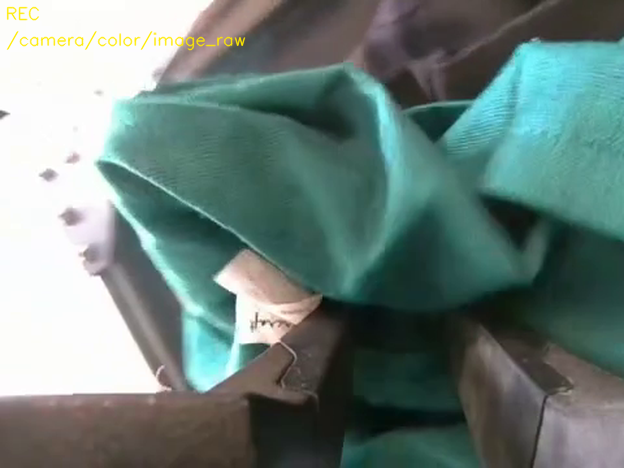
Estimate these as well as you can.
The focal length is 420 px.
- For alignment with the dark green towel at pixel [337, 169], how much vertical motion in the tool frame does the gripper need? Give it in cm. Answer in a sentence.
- The dark green towel at pixel [337, 169] is 3.9 cm up.
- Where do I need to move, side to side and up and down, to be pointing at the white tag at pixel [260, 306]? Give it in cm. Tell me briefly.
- Approximately 3.2 cm to the left and 1.2 cm up.
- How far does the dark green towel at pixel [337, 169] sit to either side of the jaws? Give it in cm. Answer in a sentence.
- My estimate is 1.6 cm to the left.
